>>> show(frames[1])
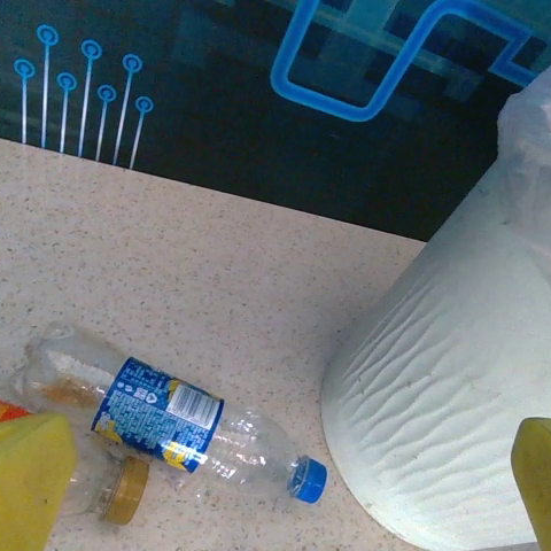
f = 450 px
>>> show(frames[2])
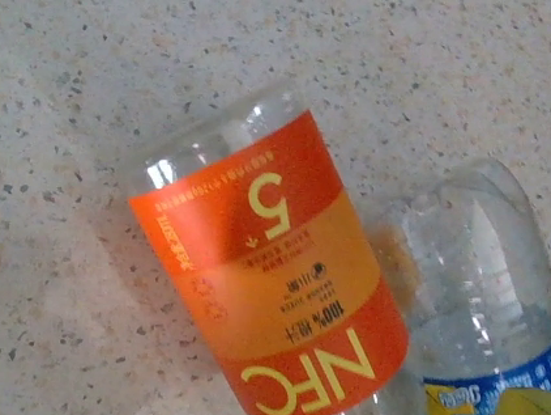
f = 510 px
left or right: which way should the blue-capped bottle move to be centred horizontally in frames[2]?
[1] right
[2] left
[2]

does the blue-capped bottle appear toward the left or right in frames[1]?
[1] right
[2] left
[2]

